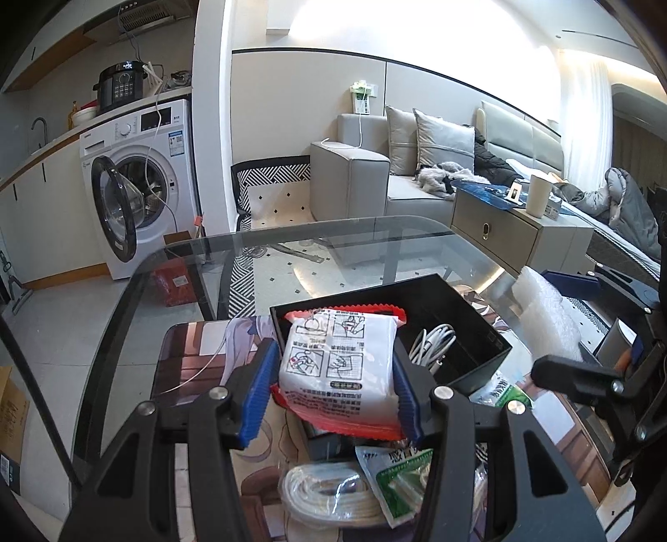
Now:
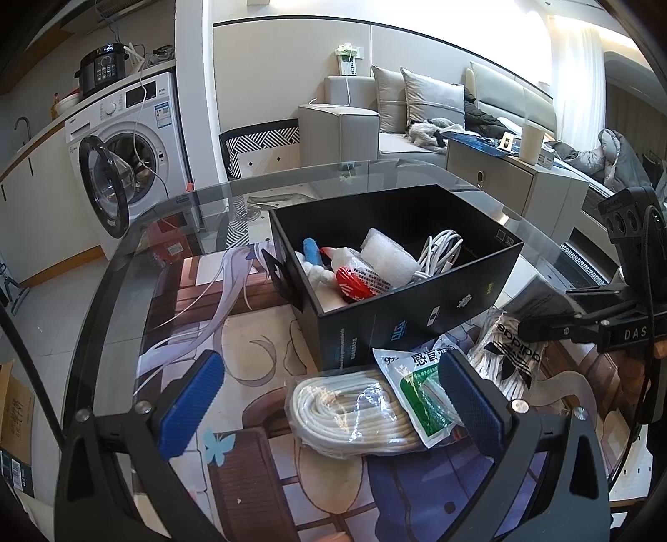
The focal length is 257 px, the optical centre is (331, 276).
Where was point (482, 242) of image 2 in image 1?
[475, 338]
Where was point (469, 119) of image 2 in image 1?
[478, 163]
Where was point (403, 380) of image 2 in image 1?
[379, 473]
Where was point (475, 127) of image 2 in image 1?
[484, 170]
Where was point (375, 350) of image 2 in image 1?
[357, 448]
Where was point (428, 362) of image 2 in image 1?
[403, 458]
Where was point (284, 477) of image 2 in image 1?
[274, 535]
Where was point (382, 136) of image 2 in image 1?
[391, 179]
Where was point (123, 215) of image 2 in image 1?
[130, 241]
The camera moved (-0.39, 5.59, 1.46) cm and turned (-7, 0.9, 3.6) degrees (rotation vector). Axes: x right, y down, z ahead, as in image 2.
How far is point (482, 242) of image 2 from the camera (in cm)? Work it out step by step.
In image 1: (475, 338)
Lens distortion: too large to triangulate
Depth ≈ 20.5 cm
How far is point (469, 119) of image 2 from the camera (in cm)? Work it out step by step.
In image 1: (478, 163)
Lens distortion: too large to triangulate
Depth ≈ 132.7 cm
